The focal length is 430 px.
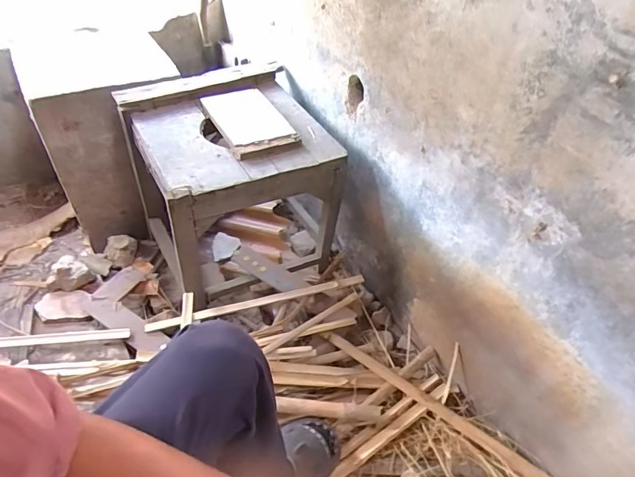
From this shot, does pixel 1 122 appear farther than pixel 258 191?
Yes

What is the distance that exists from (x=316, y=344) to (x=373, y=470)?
30.8 cm

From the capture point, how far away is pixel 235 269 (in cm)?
127.7

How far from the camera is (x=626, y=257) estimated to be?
597mm

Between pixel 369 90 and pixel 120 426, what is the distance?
2.607 feet

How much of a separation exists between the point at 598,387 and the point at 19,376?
81.0 centimetres

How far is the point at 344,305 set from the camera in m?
1.092

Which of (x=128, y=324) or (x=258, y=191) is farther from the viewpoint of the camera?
(x=128, y=324)

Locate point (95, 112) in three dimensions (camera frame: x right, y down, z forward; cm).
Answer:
(-52.9, -30.0, 102.9)

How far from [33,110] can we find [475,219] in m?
1.039

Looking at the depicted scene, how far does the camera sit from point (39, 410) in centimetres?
38.1

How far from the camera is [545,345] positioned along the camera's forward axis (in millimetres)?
769

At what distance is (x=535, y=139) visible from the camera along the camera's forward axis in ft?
2.138

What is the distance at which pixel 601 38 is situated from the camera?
53.3 centimetres

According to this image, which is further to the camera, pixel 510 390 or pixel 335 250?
pixel 335 250

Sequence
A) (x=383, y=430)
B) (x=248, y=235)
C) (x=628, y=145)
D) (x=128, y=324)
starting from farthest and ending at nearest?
1. (x=248, y=235)
2. (x=128, y=324)
3. (x=383, y=430)
4. (x=628, y=145)

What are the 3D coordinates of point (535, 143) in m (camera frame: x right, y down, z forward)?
(0.329, -0.144, 0.654)

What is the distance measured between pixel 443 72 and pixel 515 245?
1.071ft

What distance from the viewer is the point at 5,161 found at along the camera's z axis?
1.309m

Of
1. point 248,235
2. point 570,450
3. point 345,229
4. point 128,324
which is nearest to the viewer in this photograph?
point 570,450

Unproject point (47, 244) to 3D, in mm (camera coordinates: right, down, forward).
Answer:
(-788, 17, 1264)

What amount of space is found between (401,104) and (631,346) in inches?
22.28

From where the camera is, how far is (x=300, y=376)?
1.013 m
